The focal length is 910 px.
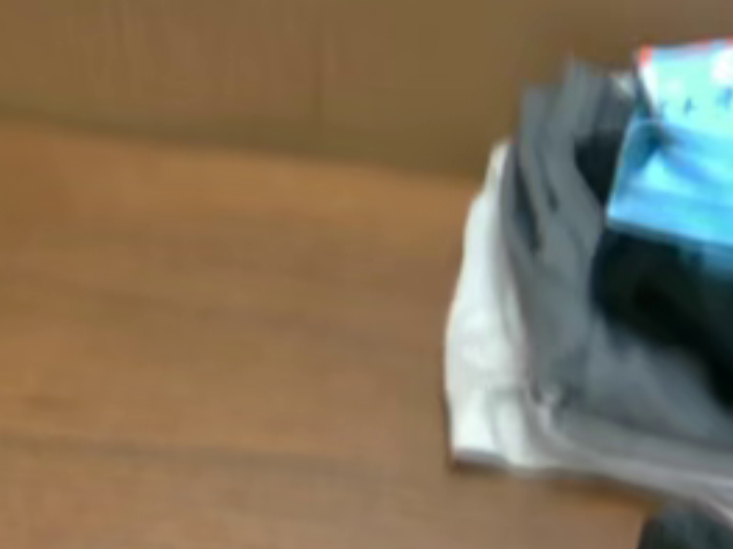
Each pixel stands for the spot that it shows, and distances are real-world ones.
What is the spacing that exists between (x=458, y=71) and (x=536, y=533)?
1.052 ft

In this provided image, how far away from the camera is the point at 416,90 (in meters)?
0.663

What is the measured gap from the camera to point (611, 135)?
56.5 centimetres

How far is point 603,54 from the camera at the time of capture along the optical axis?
0.629 metres

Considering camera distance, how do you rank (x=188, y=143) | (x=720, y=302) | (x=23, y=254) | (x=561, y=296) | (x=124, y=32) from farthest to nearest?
(x=188, y=143) → (x=124, y=32) → (x=23, y=254) → (x=561, y=296) → (x=720, y=302)

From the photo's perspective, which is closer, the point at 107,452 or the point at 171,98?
the point at 107,452

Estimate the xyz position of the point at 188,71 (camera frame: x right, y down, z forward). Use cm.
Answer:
(-13.5, -15.4, 66.6)

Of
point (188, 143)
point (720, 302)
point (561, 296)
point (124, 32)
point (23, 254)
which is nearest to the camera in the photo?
point (720, 302)

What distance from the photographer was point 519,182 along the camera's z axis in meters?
0.573

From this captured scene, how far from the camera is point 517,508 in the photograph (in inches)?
19.33

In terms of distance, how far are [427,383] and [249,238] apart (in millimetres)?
165

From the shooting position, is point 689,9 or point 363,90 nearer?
point 689,9

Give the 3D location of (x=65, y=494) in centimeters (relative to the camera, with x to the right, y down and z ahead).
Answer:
(-16.0, 11.7, 46.7)

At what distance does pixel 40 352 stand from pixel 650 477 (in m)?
0.346

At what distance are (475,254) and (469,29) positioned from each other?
0.156m

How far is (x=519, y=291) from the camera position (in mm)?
517

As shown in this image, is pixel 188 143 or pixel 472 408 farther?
pixel 188 143

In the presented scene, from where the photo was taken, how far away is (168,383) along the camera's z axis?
52.7 centimetres

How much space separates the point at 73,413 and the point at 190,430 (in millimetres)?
69

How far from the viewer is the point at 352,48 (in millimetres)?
643

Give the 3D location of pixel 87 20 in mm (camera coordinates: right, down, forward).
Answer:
(-207, -189, 641)

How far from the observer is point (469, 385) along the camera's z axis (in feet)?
1.707

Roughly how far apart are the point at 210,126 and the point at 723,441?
421 millimetres
